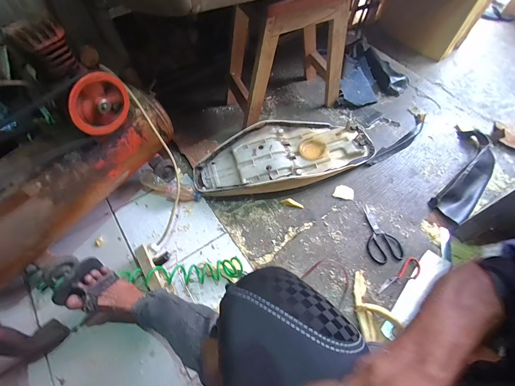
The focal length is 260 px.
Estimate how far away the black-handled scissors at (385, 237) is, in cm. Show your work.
Opposite edges: (362, 208), (403, 254)
Physical size parallel to the image plane ≈ 20.8 cm
Apparent size = √((403 − 362)² + (254 − 208)²) = 62 px
Distance = focal length × physical size ÷ apparent size = 260 × 20.8 ÷ 62 = 87.2 cm
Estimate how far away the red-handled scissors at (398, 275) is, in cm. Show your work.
Opposite edges: (415, 257), (379, 294)
Physical size parallel to the image plane ≈ 15.7 cm
Apparent size = √((415 − 379)² + (294 − 257)²) = 52 px
Distance = focal length × physical size ÷ apparent size = 260 × 15.7 ÷ 52 = 78.5 cm
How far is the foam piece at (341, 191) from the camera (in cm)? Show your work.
Opposite edges: (334, 190), (354, 195)
Physical size parallel to the image plane ≈ 7.7 cm
Apparent size = √((354 − 334)² + (195 − 190)²) = 21 px
Distance = focal length × physical size ÷ apparent size = 260 × 7.7 ÷ 21 = 95.3 cm
